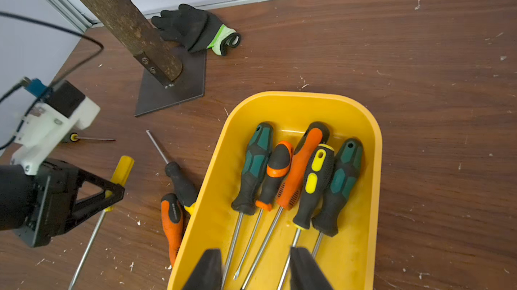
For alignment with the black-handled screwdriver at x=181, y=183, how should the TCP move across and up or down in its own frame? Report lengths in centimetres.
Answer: 8.8 cm left and 12.5 cm down.
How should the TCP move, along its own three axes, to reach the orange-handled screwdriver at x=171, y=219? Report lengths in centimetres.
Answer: 9.3 cm left, 14.7 cm down and 15.9 cm forward.
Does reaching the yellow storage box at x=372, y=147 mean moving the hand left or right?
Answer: Right.
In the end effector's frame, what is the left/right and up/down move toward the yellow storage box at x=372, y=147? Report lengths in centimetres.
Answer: 12.2 cm right and 3.4 cm down.
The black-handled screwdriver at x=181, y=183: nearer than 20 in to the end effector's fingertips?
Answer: Yes.
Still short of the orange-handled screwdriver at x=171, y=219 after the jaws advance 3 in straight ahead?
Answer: Yes.
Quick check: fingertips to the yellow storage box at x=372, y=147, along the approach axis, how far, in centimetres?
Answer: 13.9 cm.
